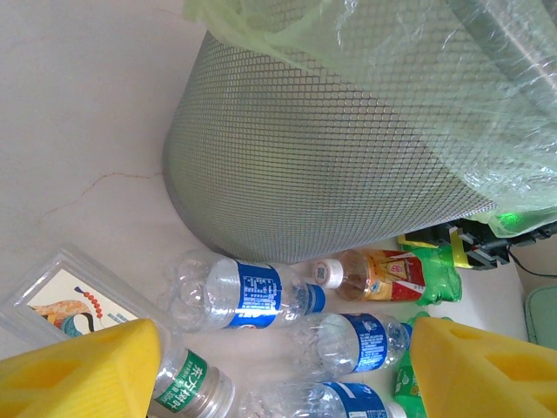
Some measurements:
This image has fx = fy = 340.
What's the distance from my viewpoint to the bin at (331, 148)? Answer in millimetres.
About 166 millimetres.
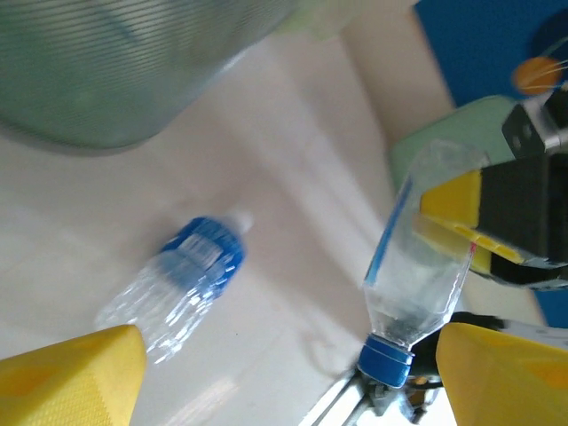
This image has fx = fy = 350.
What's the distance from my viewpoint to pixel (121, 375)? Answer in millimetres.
About 83 millimetres.
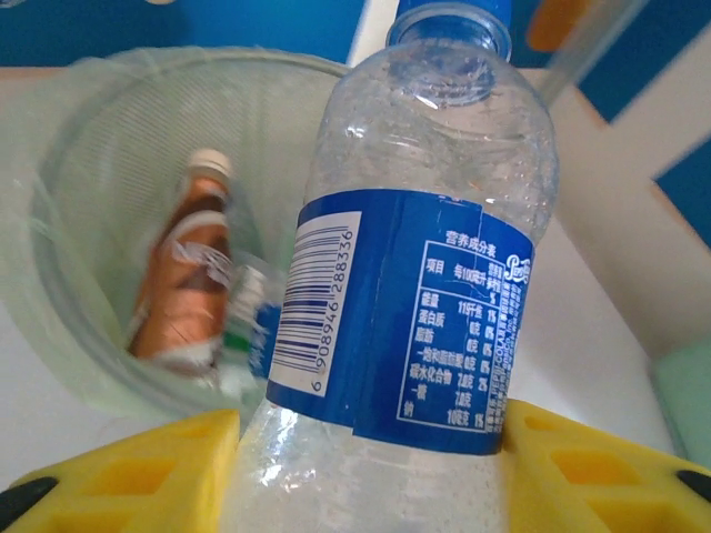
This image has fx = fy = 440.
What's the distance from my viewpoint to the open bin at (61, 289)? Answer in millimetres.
About 188 millimetres.
